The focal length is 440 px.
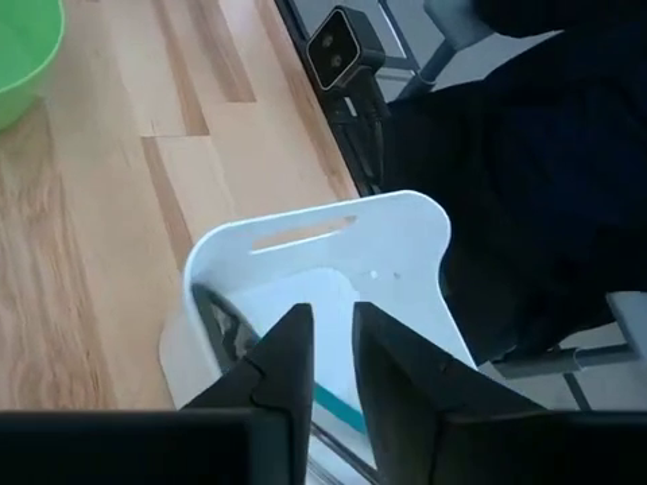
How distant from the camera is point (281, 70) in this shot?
0.329 metres

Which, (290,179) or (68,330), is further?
(290,179)

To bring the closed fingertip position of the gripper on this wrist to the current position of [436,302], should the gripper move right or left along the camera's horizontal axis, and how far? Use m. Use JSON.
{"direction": "right", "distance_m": 0.054}

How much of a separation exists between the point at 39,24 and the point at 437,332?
25.1 cm

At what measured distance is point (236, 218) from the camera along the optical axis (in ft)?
0.837

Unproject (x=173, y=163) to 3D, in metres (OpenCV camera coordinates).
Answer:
(-0.087, -0.046, 0.248)

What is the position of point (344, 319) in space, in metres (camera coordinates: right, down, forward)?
(0.012, 0.046, 0.258)

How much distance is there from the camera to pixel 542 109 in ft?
2.009

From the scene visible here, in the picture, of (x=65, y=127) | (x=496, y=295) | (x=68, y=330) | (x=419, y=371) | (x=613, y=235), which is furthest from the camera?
(x=496, y=295)

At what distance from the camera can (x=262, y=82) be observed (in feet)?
1.030

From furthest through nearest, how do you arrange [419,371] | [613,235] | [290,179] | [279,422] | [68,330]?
1. [613,235]
2. [290,179]
3. [68,330]
4. [419,371]
5. [279,422]

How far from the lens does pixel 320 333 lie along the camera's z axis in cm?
24.6

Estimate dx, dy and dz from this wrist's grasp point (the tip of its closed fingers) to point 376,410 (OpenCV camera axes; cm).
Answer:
(0.7, 1.2, -2.5)

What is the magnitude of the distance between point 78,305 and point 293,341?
0.504 feet

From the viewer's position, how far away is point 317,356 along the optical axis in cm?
23.9

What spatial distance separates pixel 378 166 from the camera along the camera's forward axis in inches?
12.95

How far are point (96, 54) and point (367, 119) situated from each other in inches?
7.12

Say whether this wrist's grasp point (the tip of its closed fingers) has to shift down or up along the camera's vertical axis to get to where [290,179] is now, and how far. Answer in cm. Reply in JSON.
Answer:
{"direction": "up", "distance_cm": 6.2}

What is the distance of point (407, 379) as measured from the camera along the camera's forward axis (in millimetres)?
69

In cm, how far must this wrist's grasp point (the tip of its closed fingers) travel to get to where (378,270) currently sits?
14.6

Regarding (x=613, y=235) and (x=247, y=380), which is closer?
(x=247, y=380)

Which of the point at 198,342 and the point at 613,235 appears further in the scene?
the point at 613,235

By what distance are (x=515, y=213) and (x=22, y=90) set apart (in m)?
0.638

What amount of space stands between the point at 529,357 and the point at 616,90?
1.480 ft

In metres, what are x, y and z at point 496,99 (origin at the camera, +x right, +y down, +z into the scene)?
(0.256, -0.213, 0.662)

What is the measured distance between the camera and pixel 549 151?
60.9 cm

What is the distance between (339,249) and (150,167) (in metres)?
0.115
